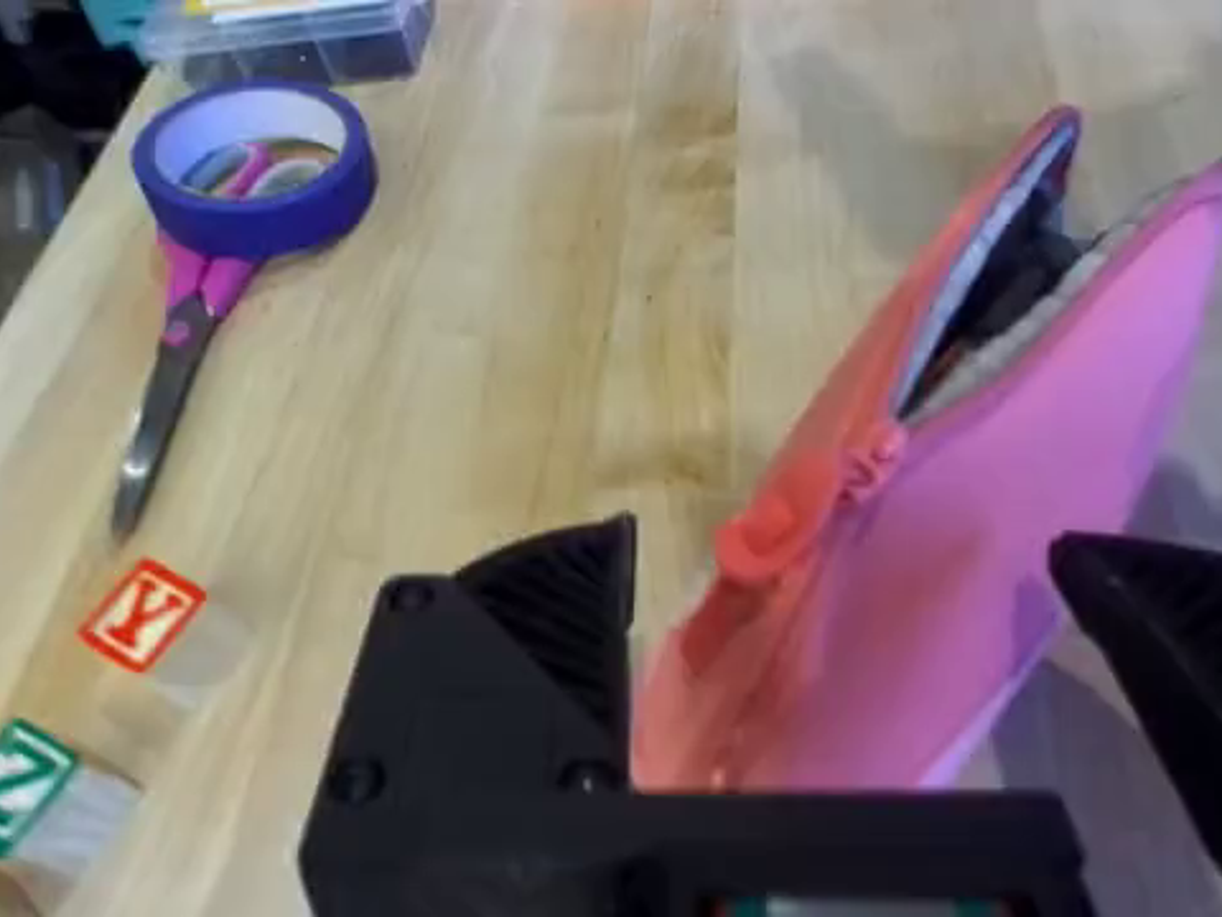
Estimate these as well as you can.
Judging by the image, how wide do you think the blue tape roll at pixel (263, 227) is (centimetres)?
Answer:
9
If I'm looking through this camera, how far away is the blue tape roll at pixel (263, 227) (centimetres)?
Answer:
38
